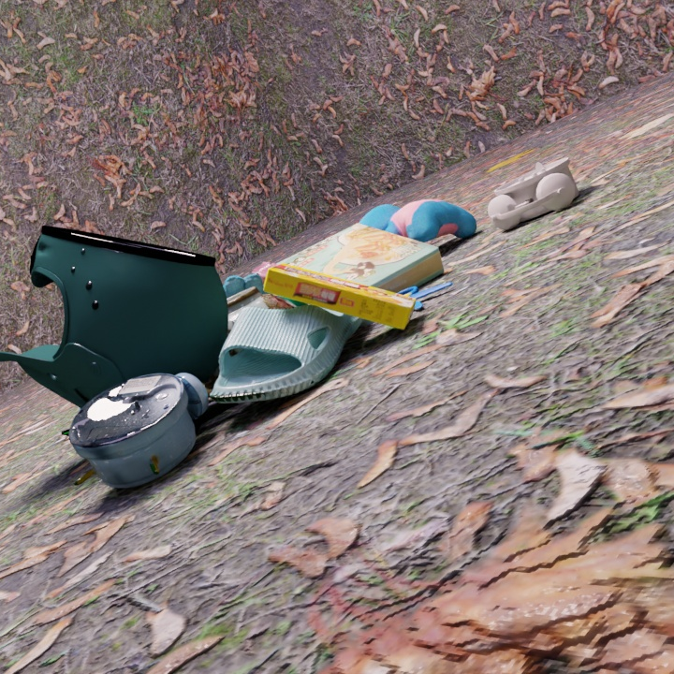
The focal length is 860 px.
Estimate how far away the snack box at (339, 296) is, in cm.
89.9
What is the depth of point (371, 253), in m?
1.13
